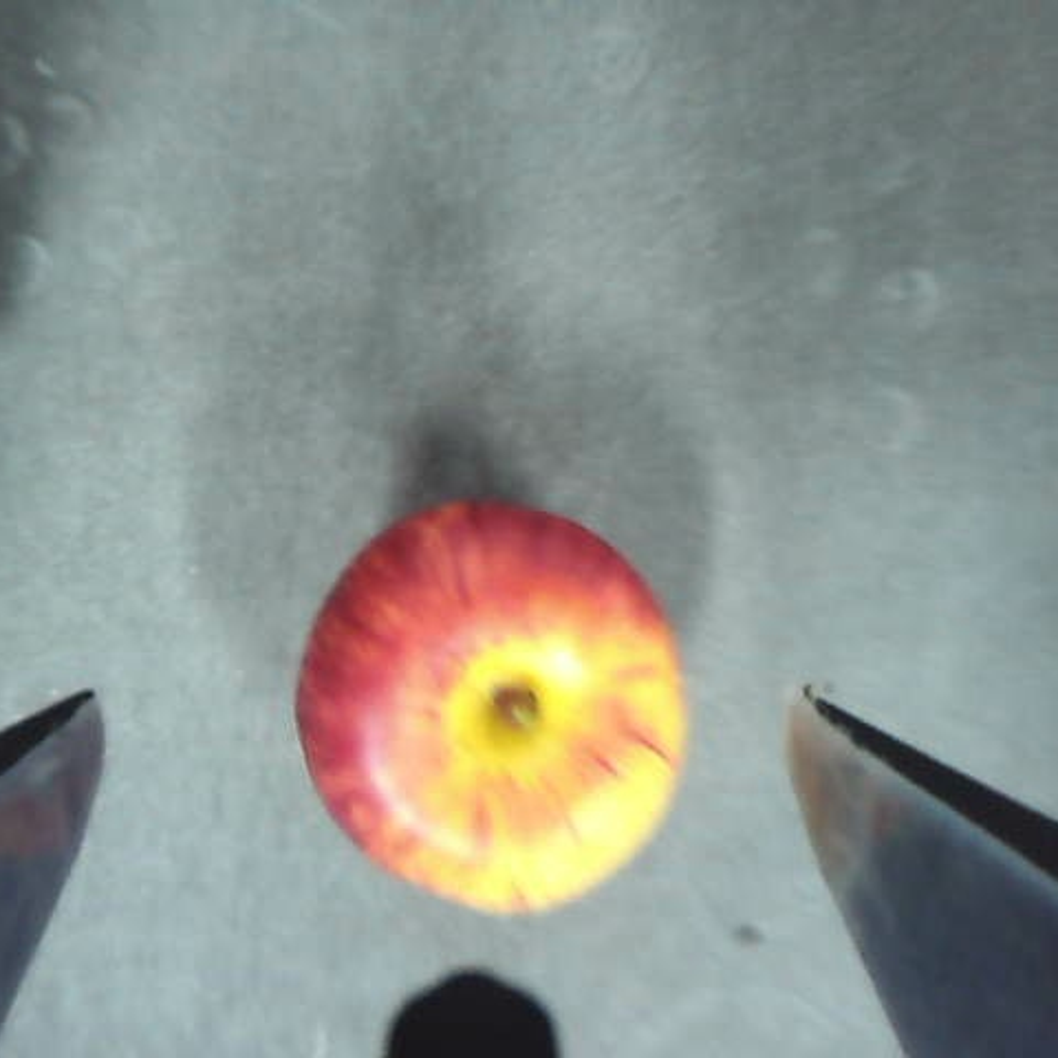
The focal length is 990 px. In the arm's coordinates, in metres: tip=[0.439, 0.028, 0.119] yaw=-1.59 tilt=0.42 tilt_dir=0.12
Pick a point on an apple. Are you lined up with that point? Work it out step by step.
Apple: pixel (497, 702)
Going straight down, the gripper lands at: (468, 686)
Gap right in the picture ≈ 0.005 m
Gap up in the picture ≈ -0.003 m
Picture right, in the arm's axes = (cos(yaw), sin(yaw)) = (cos(-1.59), sin(-1.59)) = (-0.019, -1.000)
Picture up, in the arm's axes = (-sin(yaw), cos(yaw)) = (1.000, -0.019)
Move = gap right × picture right + gap up × picture up = 0.005 × (-0.019, -1.000) + (-0.003) × (1.000, -0.019) = (-0.003, -0.005) m
New position = tip + move = (0.439, 0.028) + (-0.003, -0.005) = (0.436, 0.023) m
Distance to move = √((-0.003)² + (-0.005)²) = 0.006 m
Lined up (within 0.02 m)? 0.006 < 0.02, so yes
